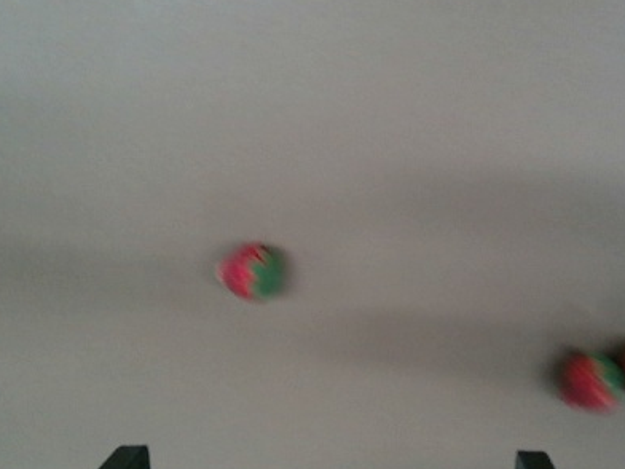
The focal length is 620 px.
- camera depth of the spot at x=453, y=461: 383 mm
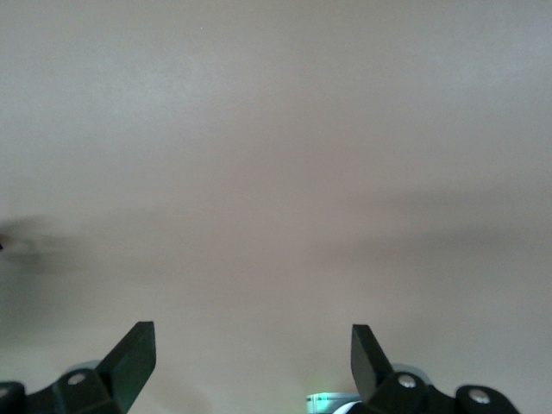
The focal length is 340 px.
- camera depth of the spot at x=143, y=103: 535 mm
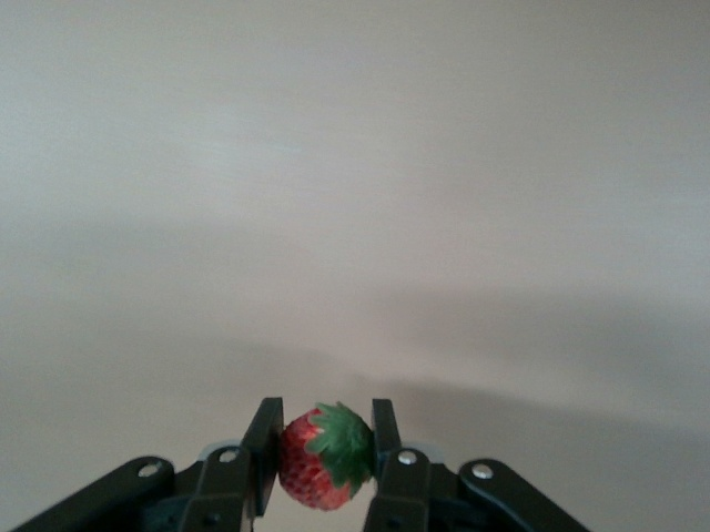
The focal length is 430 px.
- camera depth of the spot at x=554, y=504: 97 mm
